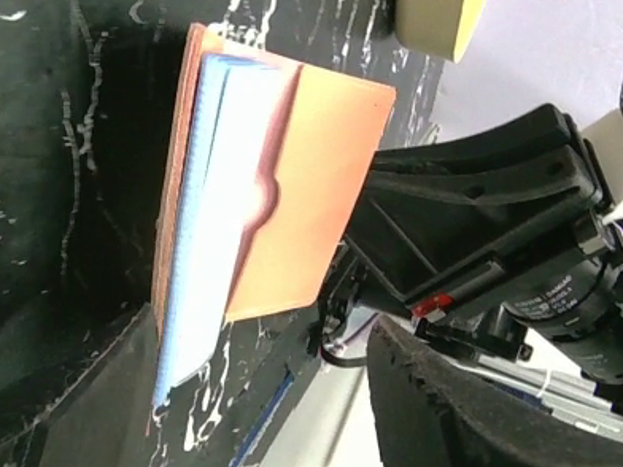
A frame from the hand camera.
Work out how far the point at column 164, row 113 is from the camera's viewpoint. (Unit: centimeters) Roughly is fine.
Its depth is about 18 centimeters.
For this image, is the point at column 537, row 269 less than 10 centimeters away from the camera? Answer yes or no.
no
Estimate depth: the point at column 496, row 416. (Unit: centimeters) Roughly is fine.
Around 9 centimeters.
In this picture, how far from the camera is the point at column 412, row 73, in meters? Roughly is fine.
It's about 0.53 meters away.
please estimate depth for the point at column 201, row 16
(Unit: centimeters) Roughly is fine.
That's 18 centimeters.
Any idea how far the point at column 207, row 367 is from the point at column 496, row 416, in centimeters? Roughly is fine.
My estimate is 21 centimeters.
